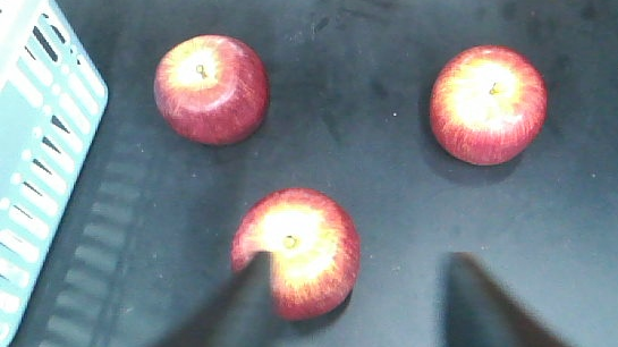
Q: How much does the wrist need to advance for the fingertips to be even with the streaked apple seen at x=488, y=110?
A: 25 cm
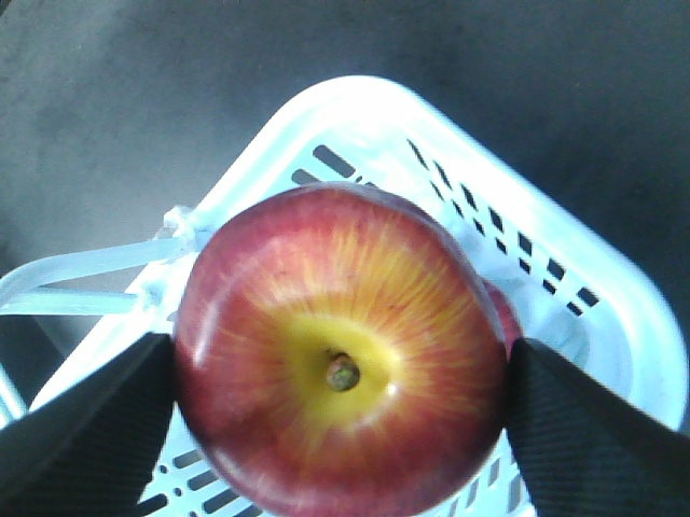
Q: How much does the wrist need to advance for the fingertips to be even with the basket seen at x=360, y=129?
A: 15 cm
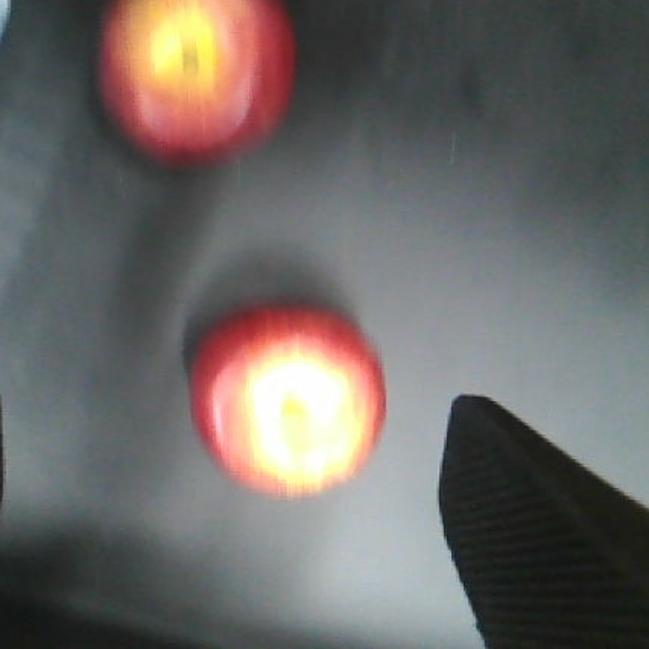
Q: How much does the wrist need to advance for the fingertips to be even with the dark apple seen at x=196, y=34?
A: 19 cm
